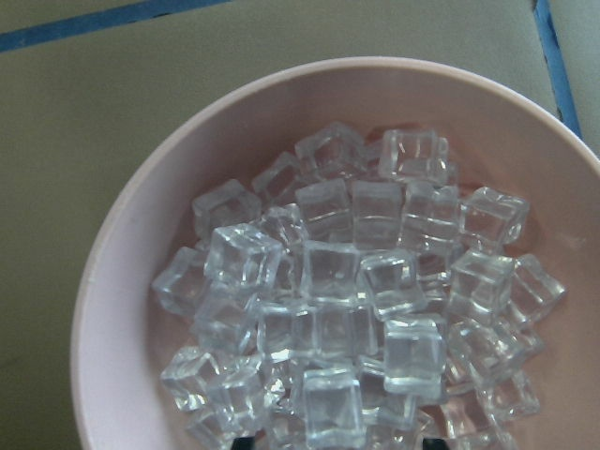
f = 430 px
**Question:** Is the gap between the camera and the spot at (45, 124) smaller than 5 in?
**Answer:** No

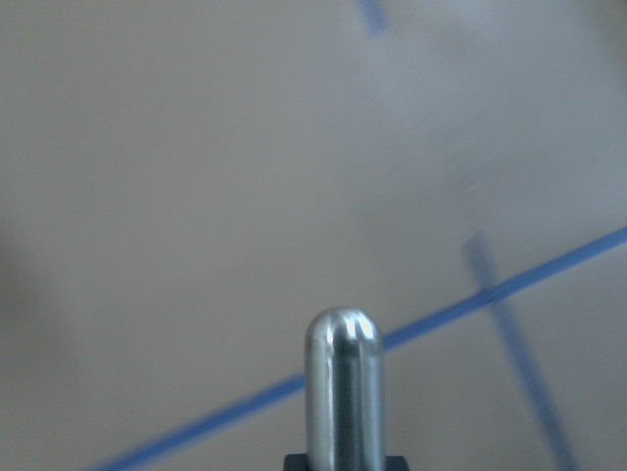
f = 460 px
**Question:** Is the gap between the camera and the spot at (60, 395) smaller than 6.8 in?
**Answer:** No

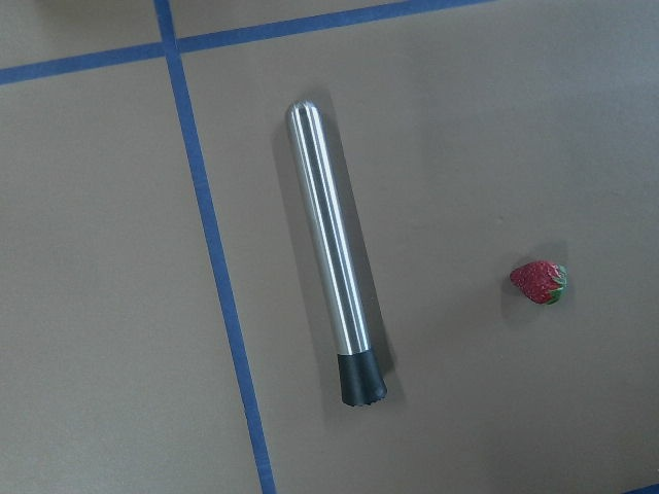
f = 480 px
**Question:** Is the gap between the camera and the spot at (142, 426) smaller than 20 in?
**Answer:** Yes

